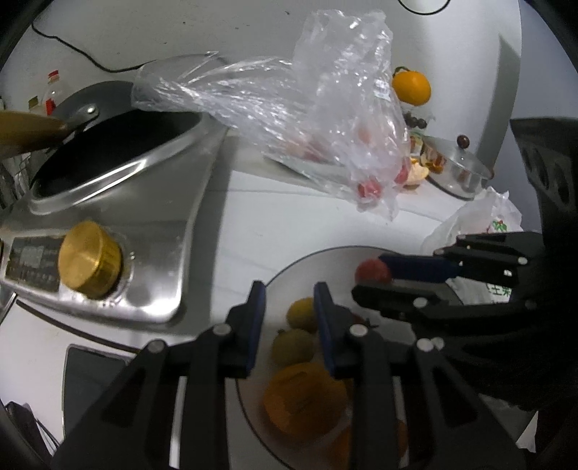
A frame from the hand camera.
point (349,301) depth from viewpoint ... 16 centimetres
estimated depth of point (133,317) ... 9 centimetres
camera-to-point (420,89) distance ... 34 centimetres
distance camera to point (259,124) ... 25 centimetres
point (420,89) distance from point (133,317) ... 58 centimetres
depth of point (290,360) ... 11 centimetres
